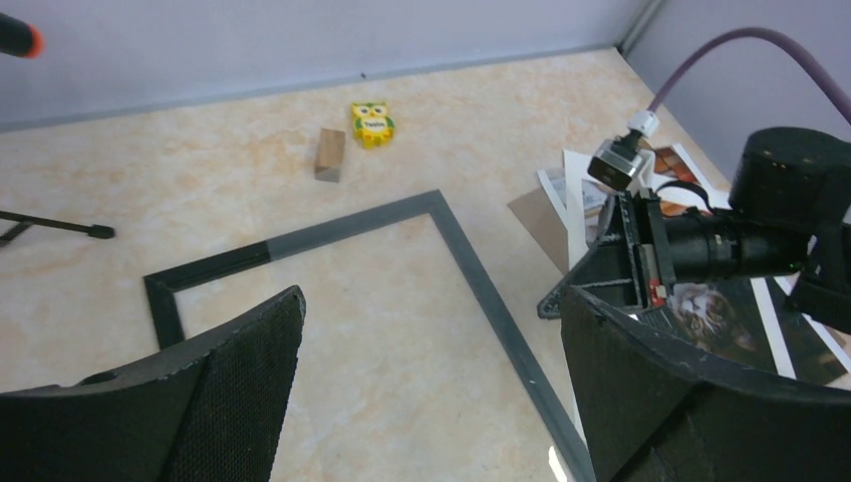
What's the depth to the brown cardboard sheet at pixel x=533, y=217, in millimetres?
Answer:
581 millimetres
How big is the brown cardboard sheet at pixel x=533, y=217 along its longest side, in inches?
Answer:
3.9 inches
